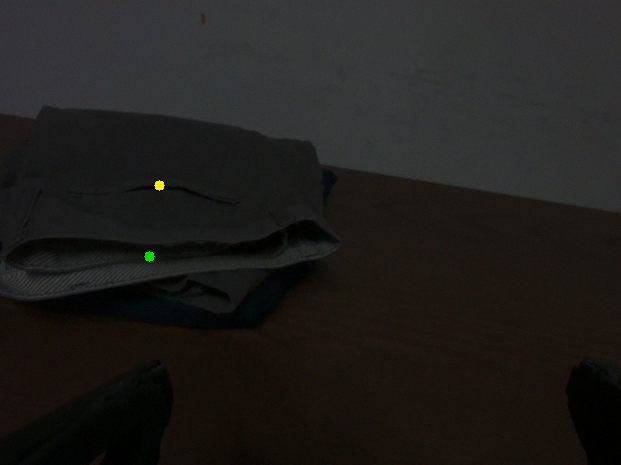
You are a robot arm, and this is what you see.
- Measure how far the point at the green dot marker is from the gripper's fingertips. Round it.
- around 22 centimetres
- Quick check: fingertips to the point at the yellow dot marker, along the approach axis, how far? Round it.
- around 25 centimetres
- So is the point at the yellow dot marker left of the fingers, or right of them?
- left
